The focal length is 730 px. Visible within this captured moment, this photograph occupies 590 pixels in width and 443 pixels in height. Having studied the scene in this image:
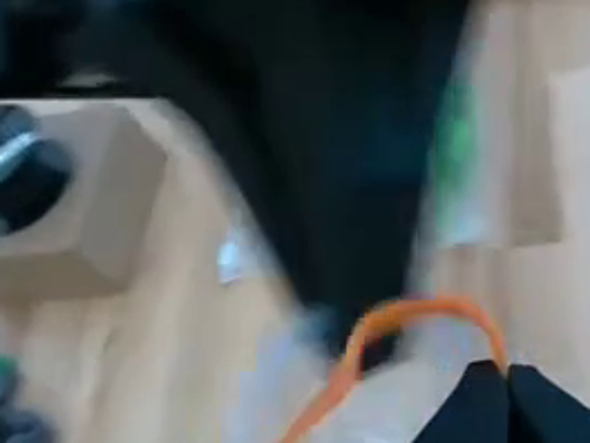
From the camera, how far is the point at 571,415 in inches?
3.12

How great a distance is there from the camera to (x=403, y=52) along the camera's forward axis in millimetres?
129

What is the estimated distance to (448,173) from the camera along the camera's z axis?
40.9cm

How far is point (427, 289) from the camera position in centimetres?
37.3

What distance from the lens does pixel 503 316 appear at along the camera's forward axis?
0.346 m

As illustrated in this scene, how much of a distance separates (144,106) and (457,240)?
0.270m

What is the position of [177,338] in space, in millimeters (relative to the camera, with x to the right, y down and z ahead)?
(-63, 66, 420)

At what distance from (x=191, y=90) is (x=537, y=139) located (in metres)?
0.308

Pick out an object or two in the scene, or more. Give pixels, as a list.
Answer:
- orange band (441, 305)

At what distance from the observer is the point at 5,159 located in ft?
1.397

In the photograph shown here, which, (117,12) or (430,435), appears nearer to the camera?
(430,435)

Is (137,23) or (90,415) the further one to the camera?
(90,415)

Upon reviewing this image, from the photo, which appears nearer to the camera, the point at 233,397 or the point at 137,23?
the point at 137,23

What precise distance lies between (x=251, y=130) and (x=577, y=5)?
15.22 inches

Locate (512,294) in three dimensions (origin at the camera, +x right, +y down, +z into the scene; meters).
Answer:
(0.109, 0.036, 0.352)

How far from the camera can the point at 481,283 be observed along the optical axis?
1.188 feet

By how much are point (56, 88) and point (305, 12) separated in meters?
0.106

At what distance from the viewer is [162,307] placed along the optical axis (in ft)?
1.436
